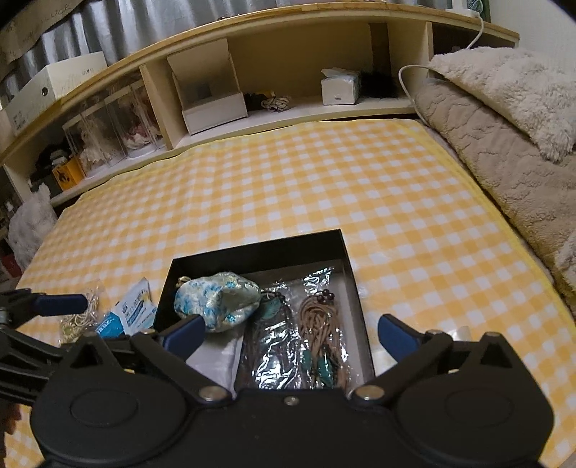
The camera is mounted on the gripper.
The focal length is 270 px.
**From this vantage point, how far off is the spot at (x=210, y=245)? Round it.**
15 in.

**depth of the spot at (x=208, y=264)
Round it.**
12 in.

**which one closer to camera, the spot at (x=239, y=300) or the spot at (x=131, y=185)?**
The spot at (x=239, y=300).

